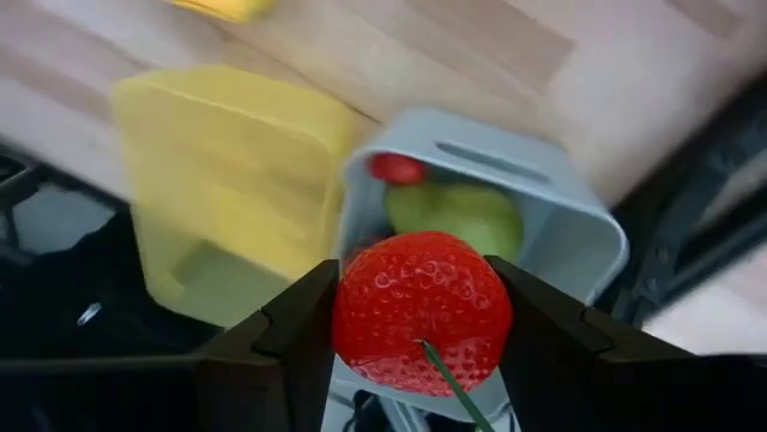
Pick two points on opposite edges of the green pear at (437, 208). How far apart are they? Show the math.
Physical span ≈ 8.7 cm
Opposite edges: (386, 195), (523, 230)
Apparent span = √((523 - 386)² + (230 - 195)²) = 141 px
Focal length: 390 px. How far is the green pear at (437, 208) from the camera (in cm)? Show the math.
Distance from the camera = focal length × physical span / apparent span = 390 × 8.7 / 141 = 24.1 cm
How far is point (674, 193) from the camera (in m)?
0.211
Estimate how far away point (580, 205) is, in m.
0.170
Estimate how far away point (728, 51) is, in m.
0.195
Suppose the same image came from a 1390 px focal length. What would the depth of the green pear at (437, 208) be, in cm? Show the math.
Distance from the camera = focal length × physical span / apparent span = 1390 × 8.7 / 141 = 85.8 cm
